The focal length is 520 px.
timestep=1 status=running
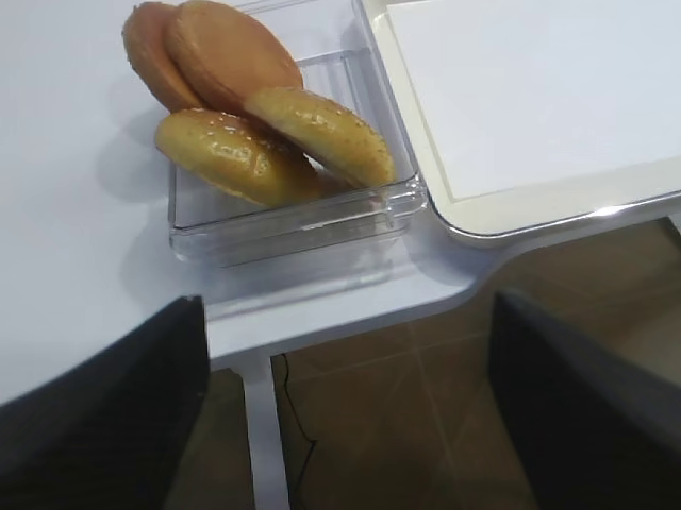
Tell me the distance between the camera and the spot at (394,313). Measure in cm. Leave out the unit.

29.2

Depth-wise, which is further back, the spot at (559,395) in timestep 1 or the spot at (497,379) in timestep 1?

spot at (497,379) in timestep 1

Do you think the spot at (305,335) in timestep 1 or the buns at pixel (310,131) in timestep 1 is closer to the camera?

buns at pixel (310,131) in timestep 1

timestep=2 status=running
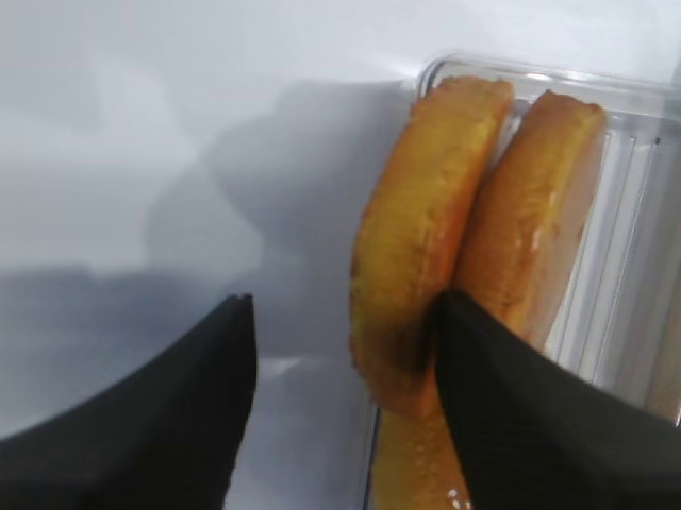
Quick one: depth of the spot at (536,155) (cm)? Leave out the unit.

13.0

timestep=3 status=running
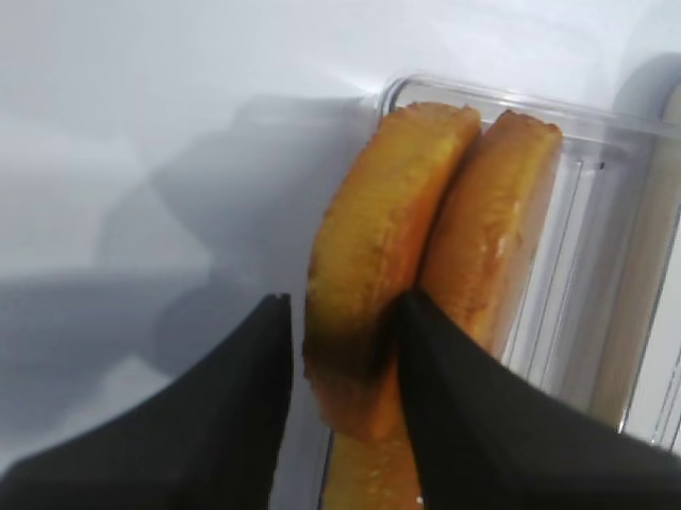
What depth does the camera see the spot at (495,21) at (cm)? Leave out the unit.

19.8

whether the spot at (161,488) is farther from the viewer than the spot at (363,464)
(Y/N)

N.

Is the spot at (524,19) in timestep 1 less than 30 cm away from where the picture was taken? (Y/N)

N.

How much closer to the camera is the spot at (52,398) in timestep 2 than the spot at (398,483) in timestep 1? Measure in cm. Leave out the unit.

82.0

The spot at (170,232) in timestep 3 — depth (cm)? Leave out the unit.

18.6

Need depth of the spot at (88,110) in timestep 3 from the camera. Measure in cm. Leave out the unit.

17.0

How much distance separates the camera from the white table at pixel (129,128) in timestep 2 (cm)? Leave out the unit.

18.2

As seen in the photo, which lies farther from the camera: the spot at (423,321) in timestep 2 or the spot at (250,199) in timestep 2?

spot at (250,199) in timestep 2

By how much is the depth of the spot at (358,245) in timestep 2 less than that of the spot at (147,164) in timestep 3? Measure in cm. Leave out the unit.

5.8

